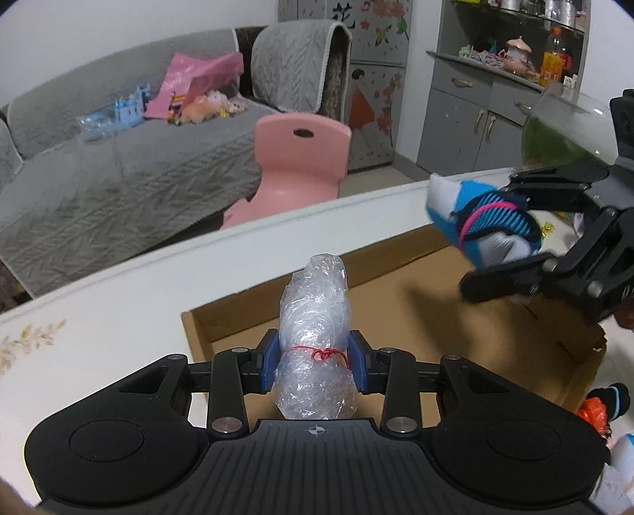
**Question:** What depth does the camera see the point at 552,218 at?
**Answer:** about 42.8 centimetres

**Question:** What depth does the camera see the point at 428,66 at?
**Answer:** about 107.4 centimetres

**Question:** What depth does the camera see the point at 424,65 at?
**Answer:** about 108.9 centimetres

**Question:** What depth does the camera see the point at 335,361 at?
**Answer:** about 13.3 centimetres

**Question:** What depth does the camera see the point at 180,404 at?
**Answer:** about 7.3 centimetres

